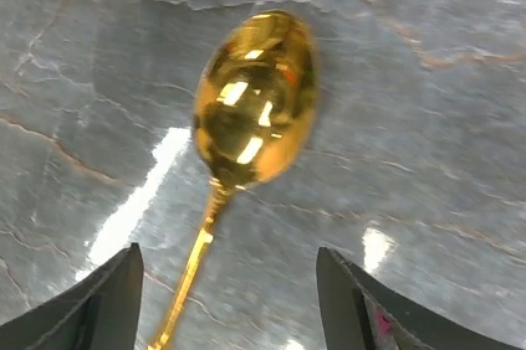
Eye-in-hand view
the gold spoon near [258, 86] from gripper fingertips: 6 cm.
